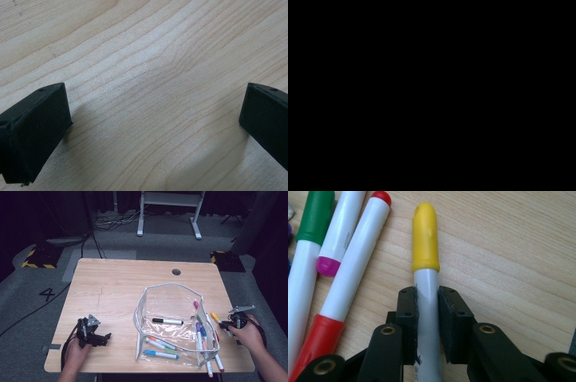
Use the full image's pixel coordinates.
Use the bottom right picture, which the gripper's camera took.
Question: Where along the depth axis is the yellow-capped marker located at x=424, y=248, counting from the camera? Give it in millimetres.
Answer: 90 millimetres

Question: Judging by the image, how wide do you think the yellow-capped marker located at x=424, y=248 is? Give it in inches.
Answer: 0.5 inches

